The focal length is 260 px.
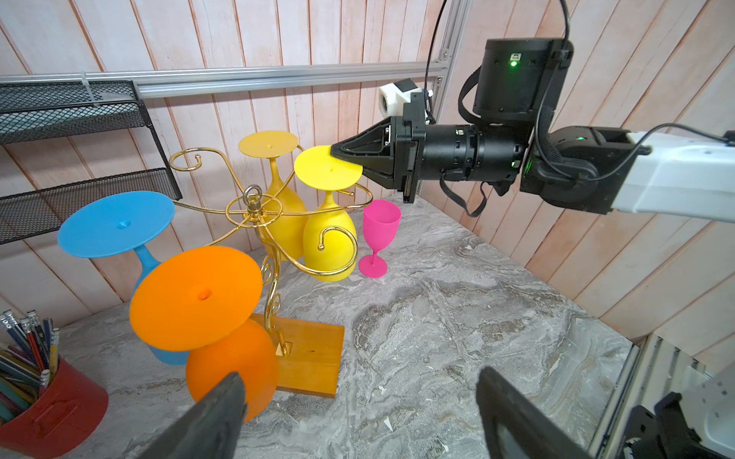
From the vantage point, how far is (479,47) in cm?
69.3

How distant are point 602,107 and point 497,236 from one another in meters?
0.388

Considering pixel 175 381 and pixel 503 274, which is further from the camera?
pixel 503 274

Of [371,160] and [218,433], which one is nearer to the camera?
[218,433]

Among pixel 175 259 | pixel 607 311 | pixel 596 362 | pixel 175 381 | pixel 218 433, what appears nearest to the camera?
pixel 218 433

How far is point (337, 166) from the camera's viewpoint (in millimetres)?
293

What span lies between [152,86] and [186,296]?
39.5 centimetres

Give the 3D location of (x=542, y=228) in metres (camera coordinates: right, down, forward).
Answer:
(0.508, -0.023, 0.714)

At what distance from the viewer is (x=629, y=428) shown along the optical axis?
441 millimetres

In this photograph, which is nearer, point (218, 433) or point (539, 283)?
point (218, 433)

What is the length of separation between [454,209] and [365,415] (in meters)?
0.698

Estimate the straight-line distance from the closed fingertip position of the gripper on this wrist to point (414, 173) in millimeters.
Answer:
227

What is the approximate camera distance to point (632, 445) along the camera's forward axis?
400 millimetres

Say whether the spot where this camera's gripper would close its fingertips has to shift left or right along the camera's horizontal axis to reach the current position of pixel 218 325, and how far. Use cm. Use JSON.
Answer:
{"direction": "left", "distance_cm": 8.6}

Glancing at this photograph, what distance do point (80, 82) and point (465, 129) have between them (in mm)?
493

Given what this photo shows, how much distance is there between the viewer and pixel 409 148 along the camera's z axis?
25.3 cm

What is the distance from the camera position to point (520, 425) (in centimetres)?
6.8

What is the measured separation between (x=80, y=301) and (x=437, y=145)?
708 millimetres

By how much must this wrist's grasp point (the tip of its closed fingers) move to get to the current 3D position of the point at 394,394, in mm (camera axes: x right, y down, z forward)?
(61, 211, 361)

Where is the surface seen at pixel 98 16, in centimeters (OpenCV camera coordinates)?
(-36.1, -28.6, 35.6)

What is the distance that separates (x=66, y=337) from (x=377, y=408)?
584mm

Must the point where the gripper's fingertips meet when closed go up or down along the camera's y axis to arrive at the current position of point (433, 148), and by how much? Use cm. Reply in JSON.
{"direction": "up", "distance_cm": 13.7}

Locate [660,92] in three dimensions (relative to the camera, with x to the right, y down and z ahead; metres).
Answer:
(0.568, -0.255, 0.486)

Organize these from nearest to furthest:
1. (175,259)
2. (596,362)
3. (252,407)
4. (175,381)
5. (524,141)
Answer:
(175,259), (252,407), (524,141), (175,381), (596,362)

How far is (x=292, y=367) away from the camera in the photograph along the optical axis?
0.455 m

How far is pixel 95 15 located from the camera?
354 mm

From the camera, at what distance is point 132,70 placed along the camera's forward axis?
40.0cm
